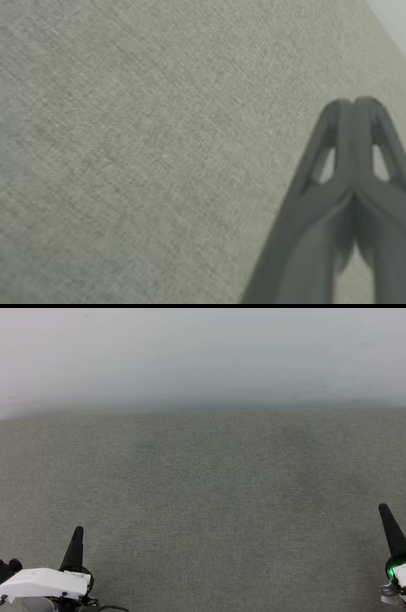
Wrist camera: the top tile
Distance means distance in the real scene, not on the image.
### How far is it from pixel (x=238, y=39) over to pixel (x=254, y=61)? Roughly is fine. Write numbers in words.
Fourteen millimetres

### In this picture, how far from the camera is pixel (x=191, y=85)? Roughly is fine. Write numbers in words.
Two hundred forty millimetres

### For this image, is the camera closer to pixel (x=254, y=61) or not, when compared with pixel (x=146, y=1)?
No

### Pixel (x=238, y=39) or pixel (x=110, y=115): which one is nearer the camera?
Pixel (x=110, y=115)

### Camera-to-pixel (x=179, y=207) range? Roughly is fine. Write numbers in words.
Two hundred nineteen millimetres

